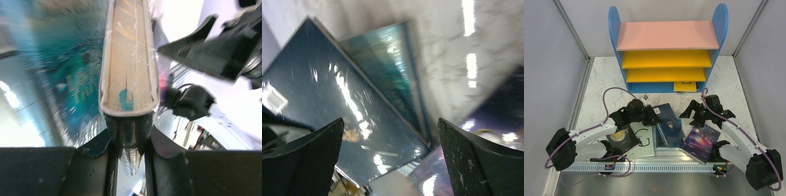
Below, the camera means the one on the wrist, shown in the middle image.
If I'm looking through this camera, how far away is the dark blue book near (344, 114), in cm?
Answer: 21.2 cm.
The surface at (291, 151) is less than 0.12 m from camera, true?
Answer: Yes.
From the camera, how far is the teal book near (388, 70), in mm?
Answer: It's 204 mm away.
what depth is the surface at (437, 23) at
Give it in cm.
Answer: I'd estimate 16.4 cm.
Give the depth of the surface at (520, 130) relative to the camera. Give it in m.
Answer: The depth is 0.133 m.
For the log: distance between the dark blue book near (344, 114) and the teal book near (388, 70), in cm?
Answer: Best guess: 8.4 cm.
